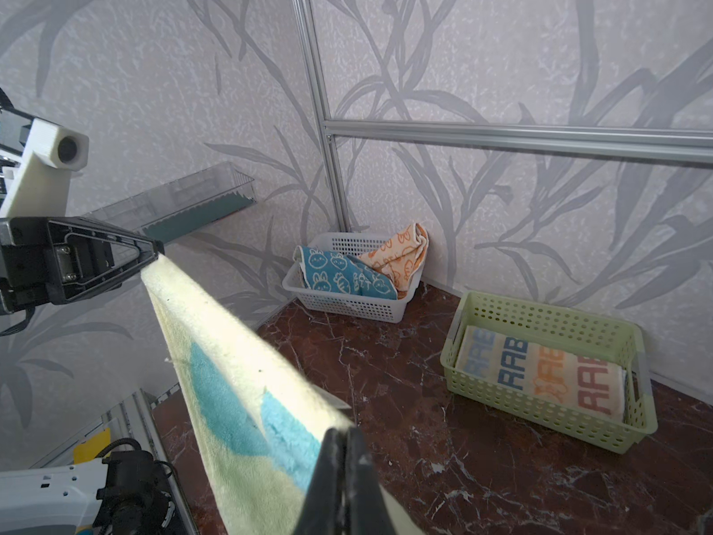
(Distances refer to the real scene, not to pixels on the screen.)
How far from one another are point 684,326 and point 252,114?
3.100 feet

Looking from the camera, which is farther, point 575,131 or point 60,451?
point 60,451

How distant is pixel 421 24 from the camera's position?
587 mm

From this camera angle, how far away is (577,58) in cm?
46.7

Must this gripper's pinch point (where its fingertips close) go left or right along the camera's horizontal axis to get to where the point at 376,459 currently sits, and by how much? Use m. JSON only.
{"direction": "right", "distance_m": 0.040}

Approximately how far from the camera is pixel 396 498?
19.19 inches

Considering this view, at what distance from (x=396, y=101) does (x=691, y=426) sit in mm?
762

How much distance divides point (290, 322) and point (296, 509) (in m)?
0.740

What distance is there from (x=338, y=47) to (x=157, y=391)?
93.8cm

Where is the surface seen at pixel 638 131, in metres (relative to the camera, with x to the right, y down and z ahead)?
(0.390, -0.177, 0.445)

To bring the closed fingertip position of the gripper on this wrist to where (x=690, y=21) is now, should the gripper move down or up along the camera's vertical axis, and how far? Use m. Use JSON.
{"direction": "up", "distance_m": 0.326}

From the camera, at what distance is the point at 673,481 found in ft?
1.515

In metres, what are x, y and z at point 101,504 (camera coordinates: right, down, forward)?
(-0.353, 0.307, 0.394)

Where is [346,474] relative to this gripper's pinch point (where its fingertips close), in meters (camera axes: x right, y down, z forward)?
(0.004, -0.003, -0.020)

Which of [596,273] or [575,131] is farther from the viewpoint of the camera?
[596,273]

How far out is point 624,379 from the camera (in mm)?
534

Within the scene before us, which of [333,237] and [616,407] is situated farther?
[333,237]

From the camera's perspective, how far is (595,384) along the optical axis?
1.792ft

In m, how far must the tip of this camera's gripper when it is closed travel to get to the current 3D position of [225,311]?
0.103

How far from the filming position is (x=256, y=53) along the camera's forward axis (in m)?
0.702

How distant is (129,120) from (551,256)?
34.68 inches

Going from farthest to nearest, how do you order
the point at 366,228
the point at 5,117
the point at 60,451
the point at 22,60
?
the point at 366,228 → the point at 60,451 → the point at 22,60 → the point at 5,117

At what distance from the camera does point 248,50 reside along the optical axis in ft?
2.258

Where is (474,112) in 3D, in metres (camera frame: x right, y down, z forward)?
(0.226, -0.280, 0.600)

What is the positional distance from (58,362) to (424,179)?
2.936 feet

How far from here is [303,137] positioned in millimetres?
854

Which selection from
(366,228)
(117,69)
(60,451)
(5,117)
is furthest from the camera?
(366,228)
